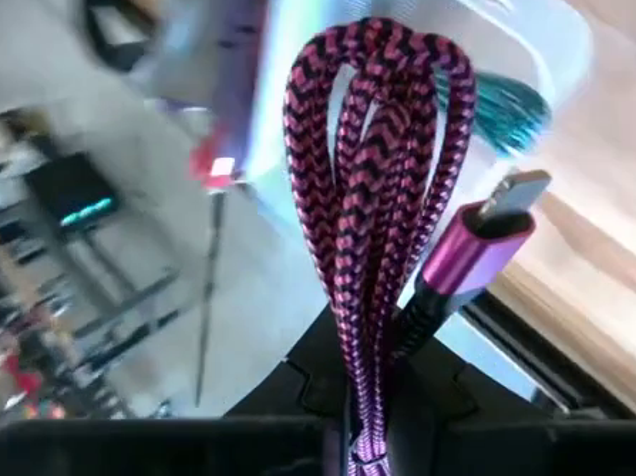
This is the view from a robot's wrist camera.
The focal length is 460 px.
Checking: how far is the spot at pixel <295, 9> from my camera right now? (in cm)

24.7 centimetres from the camera.

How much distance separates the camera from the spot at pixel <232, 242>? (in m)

It's 2.634 metres away.

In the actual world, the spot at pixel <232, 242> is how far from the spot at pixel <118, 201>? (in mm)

Roughly 1321 millimetres.

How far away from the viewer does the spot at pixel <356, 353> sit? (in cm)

The spot at pixel <356, 353> sits about 7.5 centimetres away.

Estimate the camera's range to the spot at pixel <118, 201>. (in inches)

Maybe 135.9 inches.

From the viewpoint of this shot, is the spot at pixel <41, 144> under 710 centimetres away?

yep

